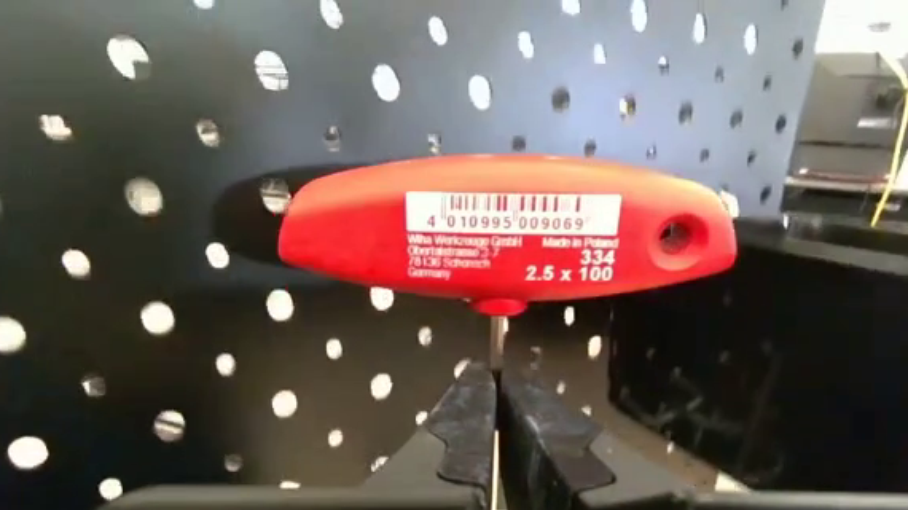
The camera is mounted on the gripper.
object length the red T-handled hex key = 3.3 inches
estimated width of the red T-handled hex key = 1.2 inches
